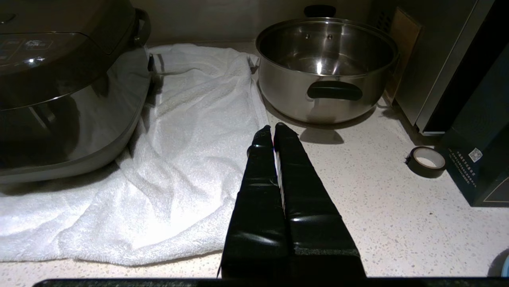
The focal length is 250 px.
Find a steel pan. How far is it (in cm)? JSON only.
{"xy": [326, 67], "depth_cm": 56.0}
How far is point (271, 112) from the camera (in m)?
0.499
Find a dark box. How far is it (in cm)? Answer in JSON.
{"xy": [481, 159], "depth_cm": 34.2}
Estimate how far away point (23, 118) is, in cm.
26.8
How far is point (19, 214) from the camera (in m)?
0.344
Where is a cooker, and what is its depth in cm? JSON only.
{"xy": [67, 88], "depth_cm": 27.7}
